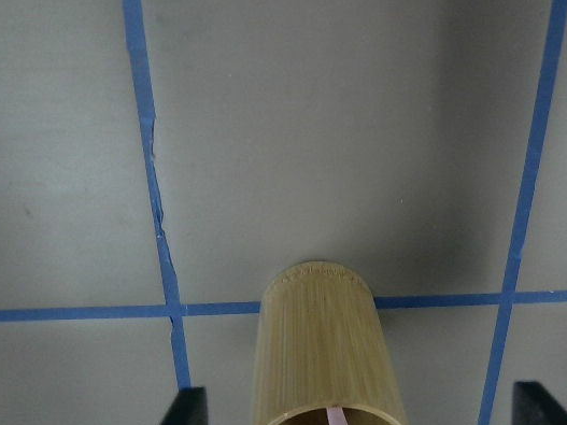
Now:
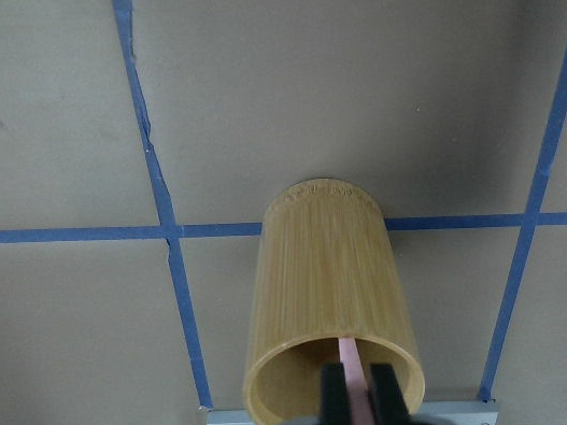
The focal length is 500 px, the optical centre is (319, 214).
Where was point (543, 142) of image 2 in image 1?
[513, 229]
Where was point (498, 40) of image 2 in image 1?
[468, 143]
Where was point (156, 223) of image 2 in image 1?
[162, 302]
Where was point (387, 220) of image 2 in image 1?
[377, 298]
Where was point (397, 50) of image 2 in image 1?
[382, 150]
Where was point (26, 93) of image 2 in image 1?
[54, 185]
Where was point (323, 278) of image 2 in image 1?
[319, 353]
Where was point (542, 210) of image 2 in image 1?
[517, 289]
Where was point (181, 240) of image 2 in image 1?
[184, 318]
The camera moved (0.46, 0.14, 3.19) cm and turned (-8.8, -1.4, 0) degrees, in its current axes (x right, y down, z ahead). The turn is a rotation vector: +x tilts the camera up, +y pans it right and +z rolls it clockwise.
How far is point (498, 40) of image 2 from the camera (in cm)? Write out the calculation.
Same point in image 1: (468, 143)
Lens distortion: small
With the camera's turn undone = (468, 143) rotated by (8.8, 1.4, 0) degrees = (487, 61)
Parallax in y = 61 - 40 = 21 px
Pixels from centre = 61 - 214 = -153 px
Depth = (focal length · move down - pixels from centre · move ahead) / parallax = (500 · 0.14 - (-153) · 3.19) / 21 = (70 - (-488.07)) / 21 = 558.07 / 21 = 26.6 cm
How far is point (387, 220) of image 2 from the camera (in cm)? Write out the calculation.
Same point in image 1: (377, 298)
Lens distortion: small
With the camera's turn undone = (377, 298) rotated by (8.8, 1.4, 0) degrees = (389, 221)
Parallax in x = 389 - 387 = 2 px, too small to triangulate
Estimated depth ≈ 32.5 cm
